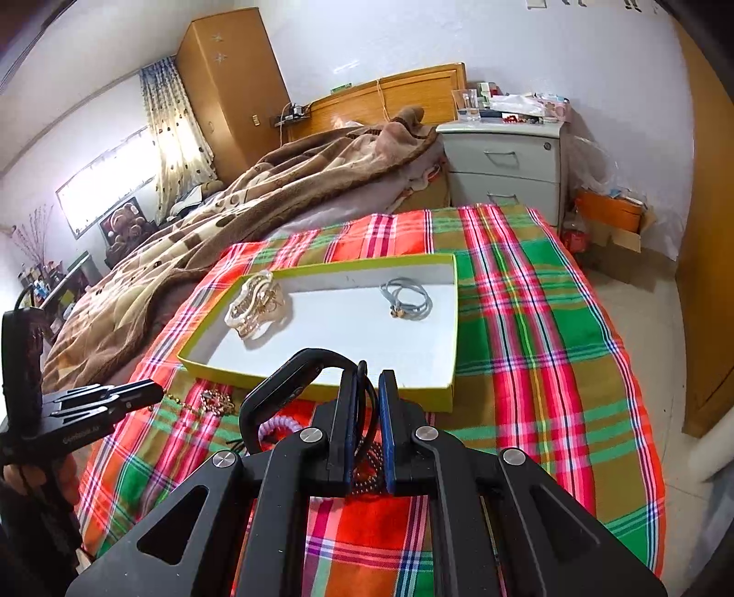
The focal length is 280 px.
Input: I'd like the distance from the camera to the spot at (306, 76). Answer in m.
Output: 1.486 m
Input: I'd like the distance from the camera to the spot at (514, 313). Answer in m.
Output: 0.226 m
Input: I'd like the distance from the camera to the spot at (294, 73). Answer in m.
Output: 1.518 m
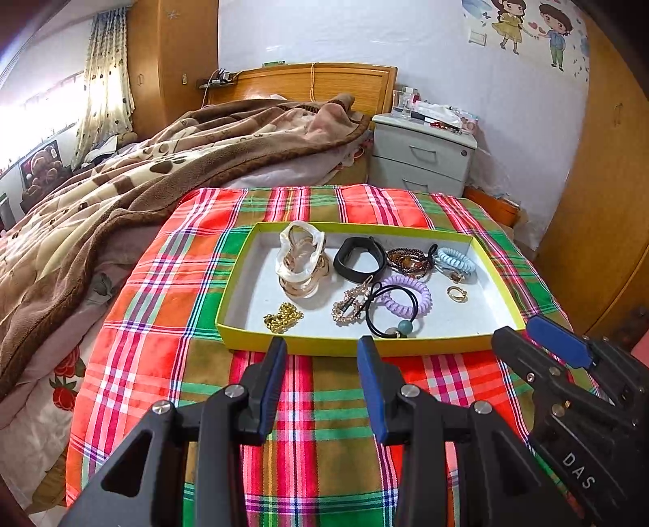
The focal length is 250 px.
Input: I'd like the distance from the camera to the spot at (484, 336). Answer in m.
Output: 0.173 m
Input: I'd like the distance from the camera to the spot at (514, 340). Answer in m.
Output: 0.101 m
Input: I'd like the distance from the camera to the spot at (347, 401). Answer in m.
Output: 0.171 m
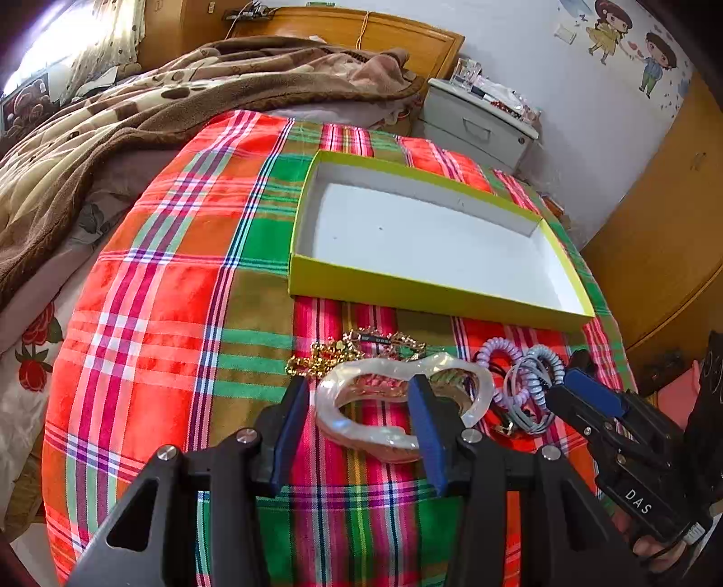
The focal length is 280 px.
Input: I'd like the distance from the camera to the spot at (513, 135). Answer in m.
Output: 0.665 m
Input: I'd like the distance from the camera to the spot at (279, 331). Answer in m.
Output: 0.157 m
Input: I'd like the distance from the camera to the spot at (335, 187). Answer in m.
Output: 0.247 m
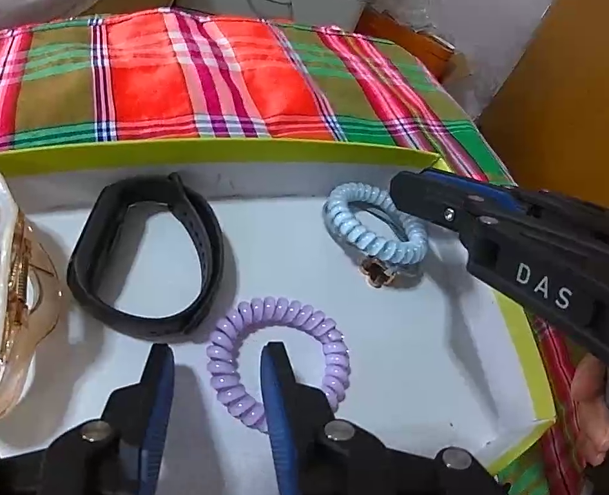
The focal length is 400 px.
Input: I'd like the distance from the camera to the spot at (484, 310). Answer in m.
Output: 0.186 m
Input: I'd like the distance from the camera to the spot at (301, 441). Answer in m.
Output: 0.079 m
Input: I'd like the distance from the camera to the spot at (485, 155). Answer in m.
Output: 0.295 m
